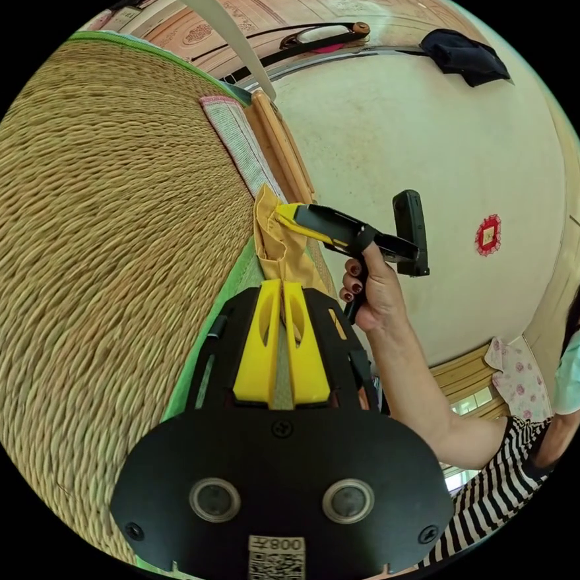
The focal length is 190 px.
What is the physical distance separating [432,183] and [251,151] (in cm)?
94.3

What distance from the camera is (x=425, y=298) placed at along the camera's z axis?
3.861 feet

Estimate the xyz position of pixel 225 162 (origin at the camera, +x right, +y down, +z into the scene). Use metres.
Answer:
(-0.096, -0.194, 0.232)

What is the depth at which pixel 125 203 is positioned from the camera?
0.277ft

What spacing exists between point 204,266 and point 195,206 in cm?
6.3

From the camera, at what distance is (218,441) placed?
42 millimetres

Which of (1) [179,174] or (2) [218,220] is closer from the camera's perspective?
(1) [179,174]

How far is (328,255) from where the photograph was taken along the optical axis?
106.7cm

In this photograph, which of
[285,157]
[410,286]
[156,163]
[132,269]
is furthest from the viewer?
[410,286]

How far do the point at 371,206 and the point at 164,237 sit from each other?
0.970m

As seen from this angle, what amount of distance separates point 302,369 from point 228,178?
270 millimetres

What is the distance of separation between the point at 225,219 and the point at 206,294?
10.8cm

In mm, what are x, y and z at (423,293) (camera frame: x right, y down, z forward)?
(968, 26, 1147)

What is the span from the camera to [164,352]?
9.8cm

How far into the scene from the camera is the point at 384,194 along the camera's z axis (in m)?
0.791

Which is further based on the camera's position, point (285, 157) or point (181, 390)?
point (285, 157)

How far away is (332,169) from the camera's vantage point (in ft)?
2.474

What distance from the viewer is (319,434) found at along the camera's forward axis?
4.6 centimetres

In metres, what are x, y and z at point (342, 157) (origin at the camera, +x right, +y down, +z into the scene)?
(0.247, -0.608, 0.706)

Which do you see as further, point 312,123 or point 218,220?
point 312,123

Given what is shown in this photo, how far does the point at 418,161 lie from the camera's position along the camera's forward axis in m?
0.636

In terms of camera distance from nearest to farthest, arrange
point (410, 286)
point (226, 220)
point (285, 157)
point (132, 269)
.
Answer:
point (132, 269) → point (226, 220) → point (285, 157) → point (410, 286)

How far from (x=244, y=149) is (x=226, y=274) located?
24.2cm
